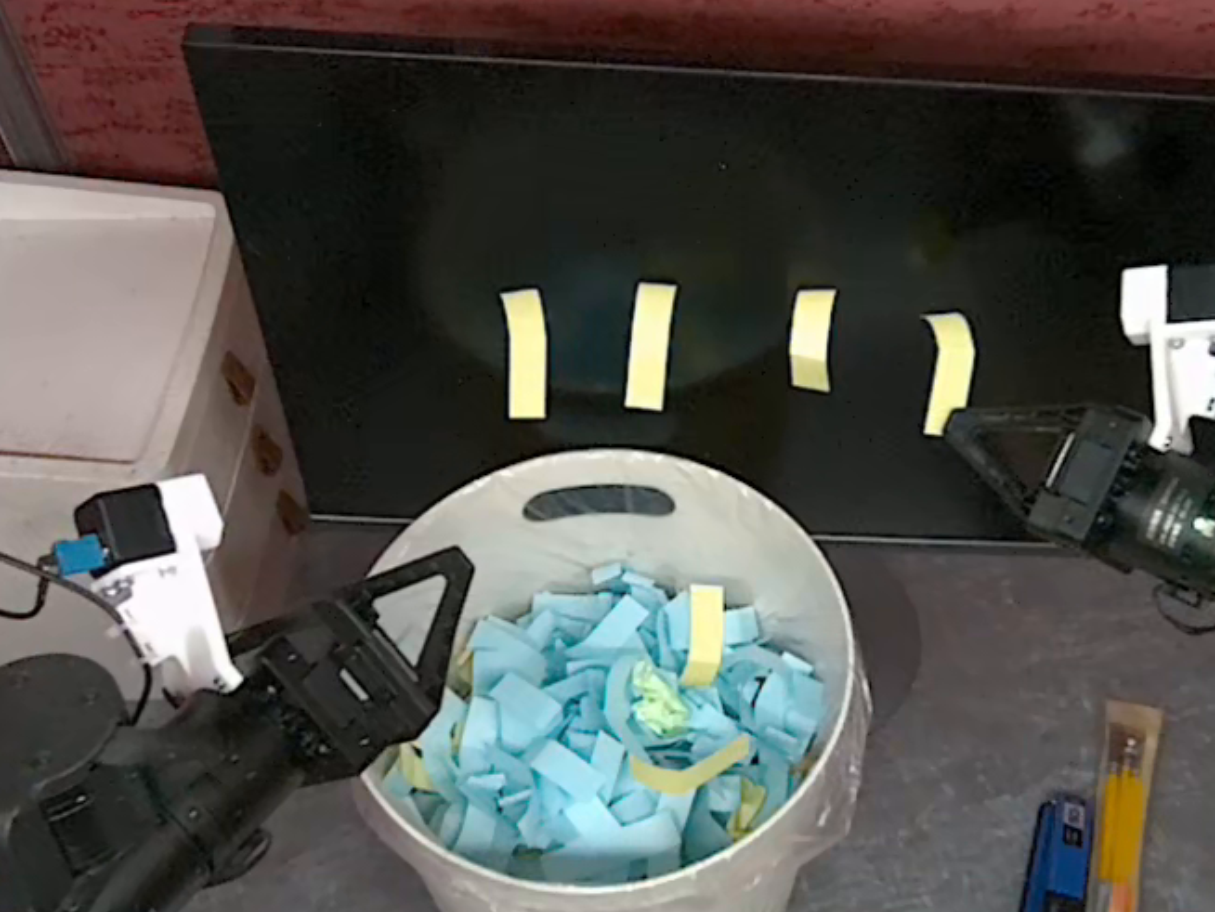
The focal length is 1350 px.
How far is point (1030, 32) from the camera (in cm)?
101.7
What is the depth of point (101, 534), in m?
0.531
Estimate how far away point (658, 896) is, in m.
0.607
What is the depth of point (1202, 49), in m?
1.034
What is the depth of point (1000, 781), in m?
0.962
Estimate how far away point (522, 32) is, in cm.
101.2
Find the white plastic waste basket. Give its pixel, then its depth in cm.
(627, 771), 71.3 cm
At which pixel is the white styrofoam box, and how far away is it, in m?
(51, 346), 0.891 m
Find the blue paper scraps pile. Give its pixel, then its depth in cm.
(630, 725), 74.0 cm
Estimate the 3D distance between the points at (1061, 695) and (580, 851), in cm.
44.5
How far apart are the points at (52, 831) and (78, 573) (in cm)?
13.6
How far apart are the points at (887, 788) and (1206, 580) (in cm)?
42.7
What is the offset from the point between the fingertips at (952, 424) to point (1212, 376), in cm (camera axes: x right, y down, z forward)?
11.0, -2.1, -5.5
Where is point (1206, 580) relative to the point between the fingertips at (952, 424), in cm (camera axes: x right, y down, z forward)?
9.4, 7.0, -9.2
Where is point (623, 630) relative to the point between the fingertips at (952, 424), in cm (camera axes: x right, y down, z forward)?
-17.1, 11.5, 9.5
